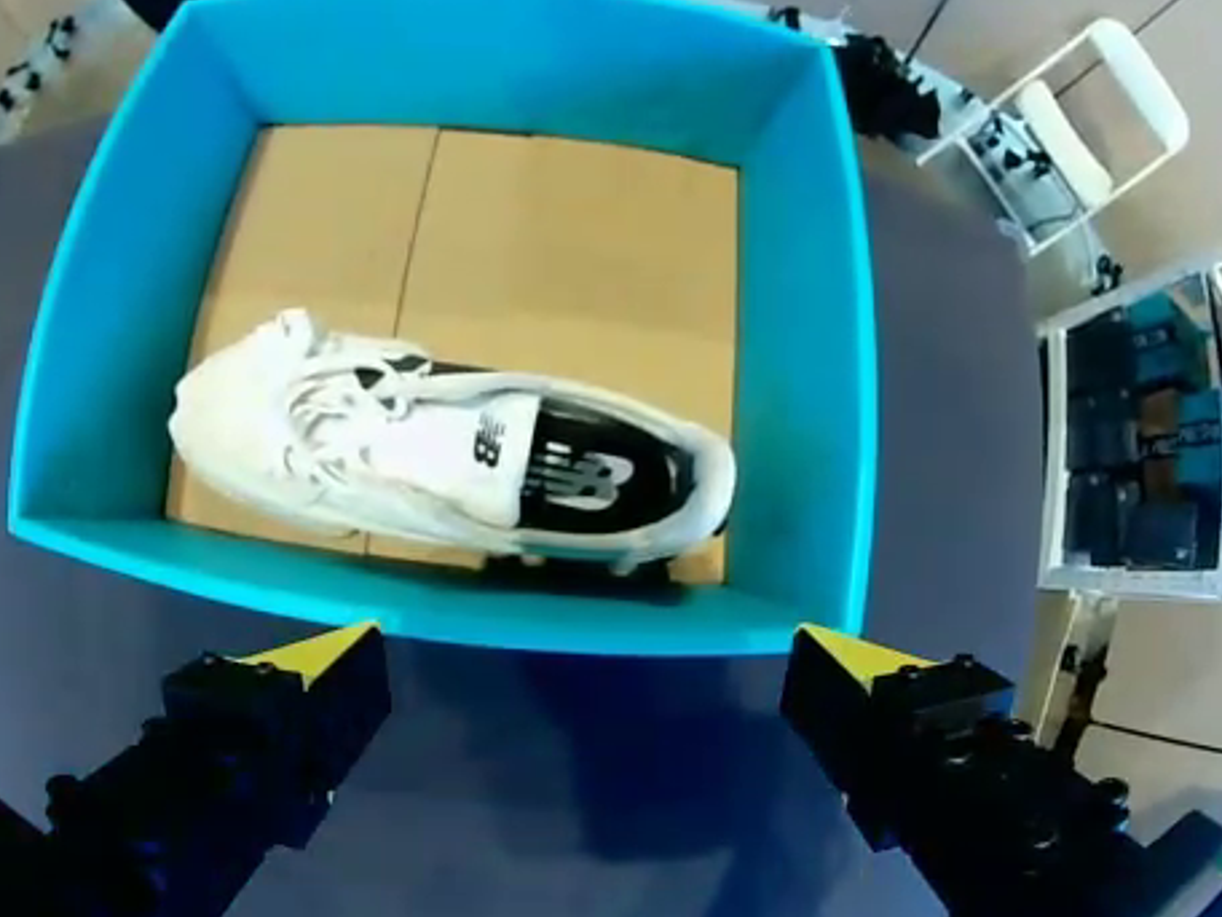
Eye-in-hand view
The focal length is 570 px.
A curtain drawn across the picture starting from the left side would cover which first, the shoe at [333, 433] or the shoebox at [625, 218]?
the shoe

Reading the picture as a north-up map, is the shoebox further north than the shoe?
yes

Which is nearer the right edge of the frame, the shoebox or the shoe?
the shoebox

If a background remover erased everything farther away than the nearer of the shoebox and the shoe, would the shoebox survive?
no

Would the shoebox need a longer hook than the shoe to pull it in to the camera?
yes

